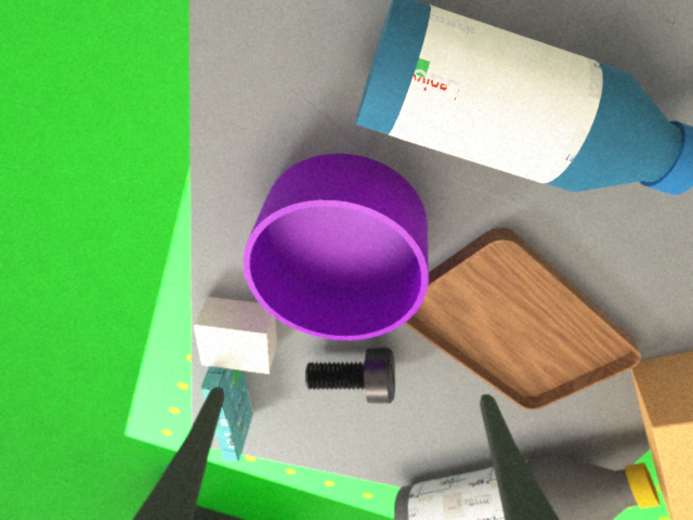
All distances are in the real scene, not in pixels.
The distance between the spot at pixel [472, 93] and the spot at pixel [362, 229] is 123 mm.
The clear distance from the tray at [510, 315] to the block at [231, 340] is 84 mm.
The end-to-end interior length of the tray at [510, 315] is 140 mm.
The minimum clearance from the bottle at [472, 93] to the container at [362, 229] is 33 mm.
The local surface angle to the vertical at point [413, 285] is 0 deg.
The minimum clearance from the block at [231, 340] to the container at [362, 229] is 38 mm.
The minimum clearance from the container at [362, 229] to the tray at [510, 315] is 11 mm.
